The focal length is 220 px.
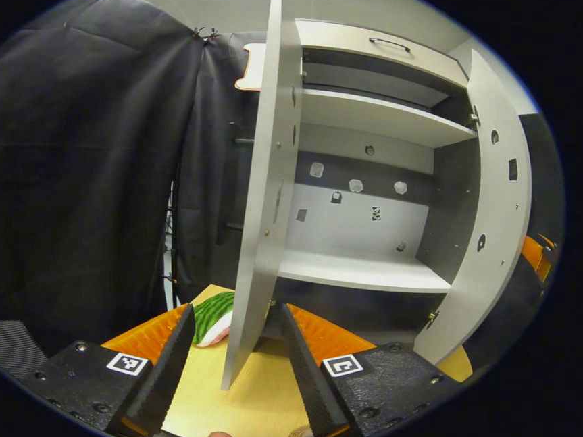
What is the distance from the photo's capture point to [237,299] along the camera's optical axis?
18.9cm

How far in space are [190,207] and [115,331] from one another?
62.9cm

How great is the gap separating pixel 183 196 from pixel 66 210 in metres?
0.462

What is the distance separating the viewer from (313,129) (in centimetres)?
66.7

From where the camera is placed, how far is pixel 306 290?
2.218 feet

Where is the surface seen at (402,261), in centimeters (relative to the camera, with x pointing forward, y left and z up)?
(61.7, -36.3, -14.9)

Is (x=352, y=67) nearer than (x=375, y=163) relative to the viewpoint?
Yes

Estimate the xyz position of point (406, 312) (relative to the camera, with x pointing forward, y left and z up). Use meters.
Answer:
(0.563, -0.391, -0.330)

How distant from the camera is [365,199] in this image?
68.3 cm

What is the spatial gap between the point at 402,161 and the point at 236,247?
730 mm

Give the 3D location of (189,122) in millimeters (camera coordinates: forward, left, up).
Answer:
(685, 371, 426)

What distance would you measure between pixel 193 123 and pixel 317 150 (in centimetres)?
48.0

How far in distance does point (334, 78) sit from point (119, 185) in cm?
75.4

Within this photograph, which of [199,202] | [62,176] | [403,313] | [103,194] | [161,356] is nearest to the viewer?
[161,356]

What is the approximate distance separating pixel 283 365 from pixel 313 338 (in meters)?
0.492

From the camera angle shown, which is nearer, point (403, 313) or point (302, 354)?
point (302, 354)

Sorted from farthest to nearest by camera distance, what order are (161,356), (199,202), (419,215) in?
(199,202), (419,215), (161,356)

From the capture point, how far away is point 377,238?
69.6 centimetres

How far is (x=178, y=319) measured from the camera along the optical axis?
106 mm

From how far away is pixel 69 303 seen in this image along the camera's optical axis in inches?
11.71

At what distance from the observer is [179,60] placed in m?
0.517

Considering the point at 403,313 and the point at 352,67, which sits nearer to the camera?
the point at 352,67

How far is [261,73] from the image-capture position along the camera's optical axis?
659 mm
